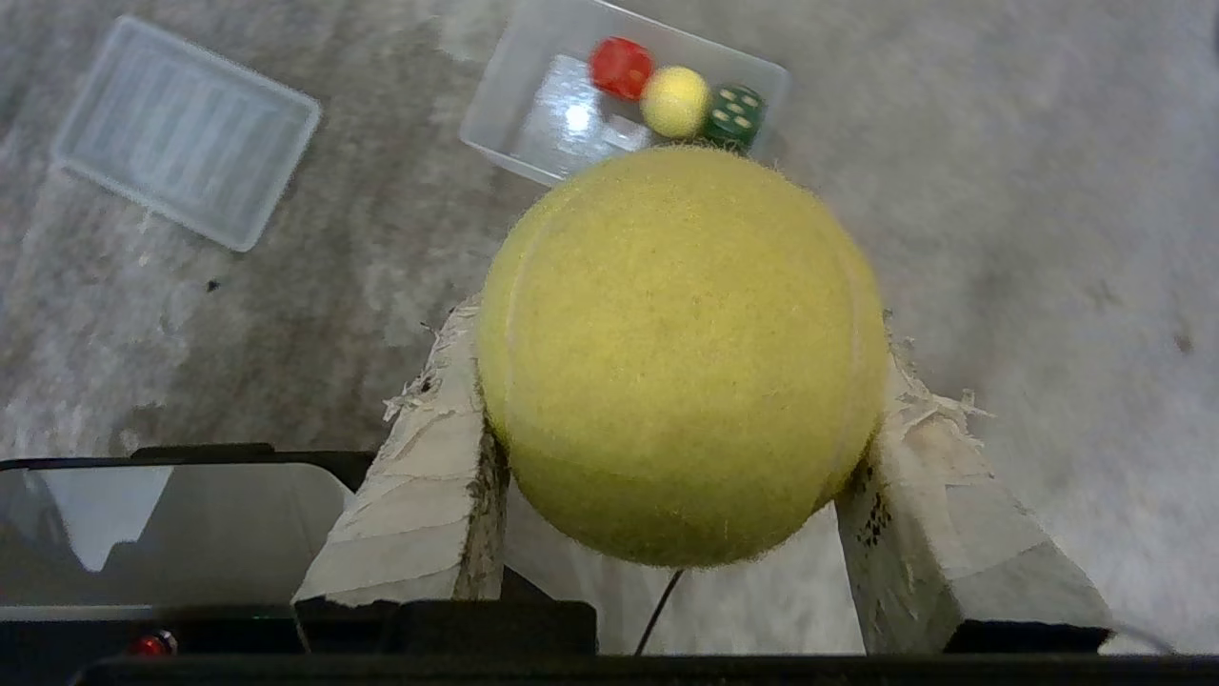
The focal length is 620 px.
For a 1 inch opening, is the red die seen at (x=620, y=60) narrow enough? Return a boolean.
False
For a 4 inches opening, is the fuzzy yellow-green tennis ball seen at (x=674, y=101) narrow enough? Return a boolean.
True
